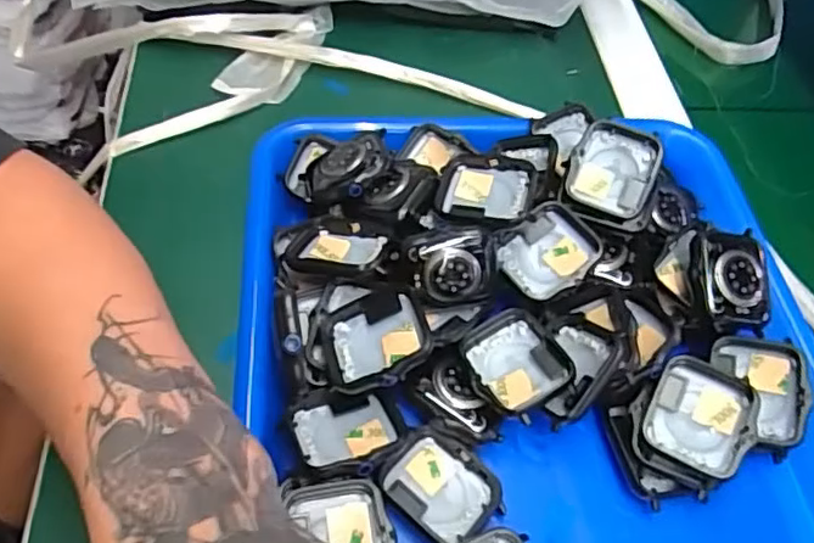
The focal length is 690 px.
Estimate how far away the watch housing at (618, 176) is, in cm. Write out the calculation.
Edges: (625, 125), (600, 223)
Real size: about 4.8 cm
Apparent size = sqrt((625 - 600)^2 + (223 - 125)^2) = 101 px
Distance from the camera = focal length * real size / apparent size = 690 * 4.8 / 101 = 32.8 cm
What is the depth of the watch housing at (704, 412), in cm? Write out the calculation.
Edges: (652, 393), (754, 442)
Real size: about 4.6 cm
Apparent size = sqrt((754 - 652)^2 + (442 - 393)^2) = 113 px
Distance from the camera = focal length * real size / apparent size = 690 * 4.6 / 113 = 28.1 cm
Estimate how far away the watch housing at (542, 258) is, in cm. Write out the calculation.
Edges: (514, 287), (582, 223)
Real size: about 4.2 cm
Apparent size = sqrt((582 - 514)^2 + (287 - 223)^2) = 93 px
Distance from the camera = focal length * real size / apparent size = 690 * 4.2 / 93 = 31.2 cm
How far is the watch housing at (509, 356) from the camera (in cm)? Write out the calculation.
Edges: (480, 325), (545, 402)
Real size: about 4.3 cm
Apparent size = sqrt((545 - 480)^2 + (402 - 325)^2) = 101 px
Distance from the camera = focal length * real size / apparent size = 690 * 4.3 / 101 = 29.4 cm
